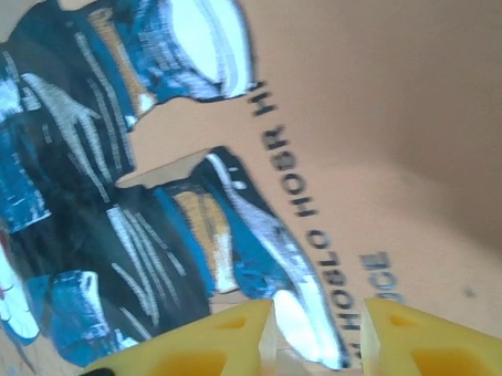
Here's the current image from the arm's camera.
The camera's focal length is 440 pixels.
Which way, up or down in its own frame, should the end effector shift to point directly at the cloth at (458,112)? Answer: Up.
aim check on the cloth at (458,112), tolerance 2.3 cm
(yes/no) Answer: No.
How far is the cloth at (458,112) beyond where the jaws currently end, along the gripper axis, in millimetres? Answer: Roughly 23 mm.
